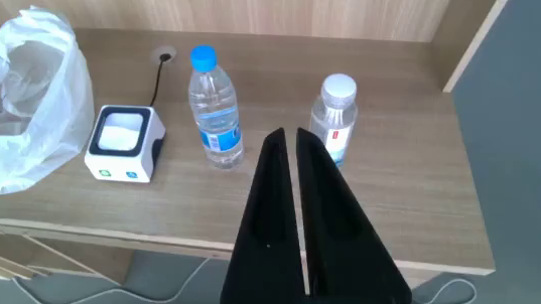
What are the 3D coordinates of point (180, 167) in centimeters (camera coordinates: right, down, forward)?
(-15.7, 2.7, 57.1)

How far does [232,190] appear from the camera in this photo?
55.1 centimetres

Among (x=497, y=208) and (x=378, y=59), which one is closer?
(x=378, y=59)

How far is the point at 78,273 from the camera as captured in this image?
3.736 feet

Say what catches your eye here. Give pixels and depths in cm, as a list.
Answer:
- white barcode scanner (124, 144): 52.7 cm
- translucent shopping bag (10, 103): 61.8 cm

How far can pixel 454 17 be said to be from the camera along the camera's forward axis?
2.066 ft

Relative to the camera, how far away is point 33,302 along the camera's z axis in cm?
111.1

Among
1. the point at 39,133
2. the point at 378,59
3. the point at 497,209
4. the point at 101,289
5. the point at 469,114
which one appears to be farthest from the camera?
the point at 469,114

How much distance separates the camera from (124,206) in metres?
0.533

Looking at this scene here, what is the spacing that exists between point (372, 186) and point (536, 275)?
1.058 metres

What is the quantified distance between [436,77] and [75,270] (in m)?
1.263

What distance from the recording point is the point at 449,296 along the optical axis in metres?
1.163

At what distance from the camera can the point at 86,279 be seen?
1136mm

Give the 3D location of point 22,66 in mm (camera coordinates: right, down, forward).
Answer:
(-487, -167, 633)

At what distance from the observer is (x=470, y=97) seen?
153.3 cm

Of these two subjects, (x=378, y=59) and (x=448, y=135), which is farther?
(x=378, y=59)

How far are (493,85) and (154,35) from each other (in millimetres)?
1549

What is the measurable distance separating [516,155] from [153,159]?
1.504m
